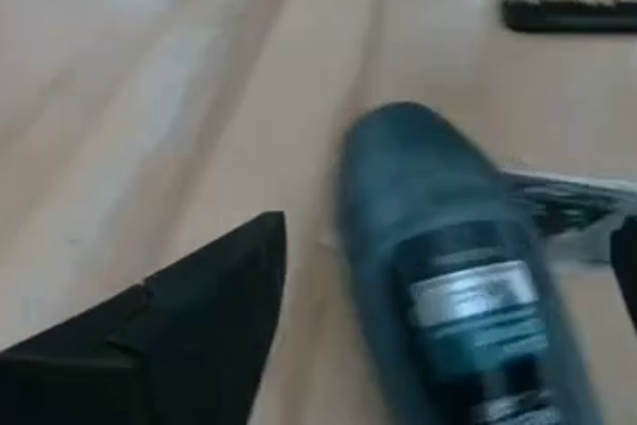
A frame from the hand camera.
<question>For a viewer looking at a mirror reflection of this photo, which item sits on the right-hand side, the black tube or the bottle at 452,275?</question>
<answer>the bottle</answer>
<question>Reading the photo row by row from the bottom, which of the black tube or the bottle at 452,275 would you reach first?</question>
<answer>the bottle</answer>
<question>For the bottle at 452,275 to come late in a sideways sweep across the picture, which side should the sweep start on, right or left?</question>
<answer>left</answer>
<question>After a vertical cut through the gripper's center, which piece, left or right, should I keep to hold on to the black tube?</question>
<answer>right</answer>
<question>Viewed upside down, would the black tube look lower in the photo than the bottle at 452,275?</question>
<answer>yes</answer>
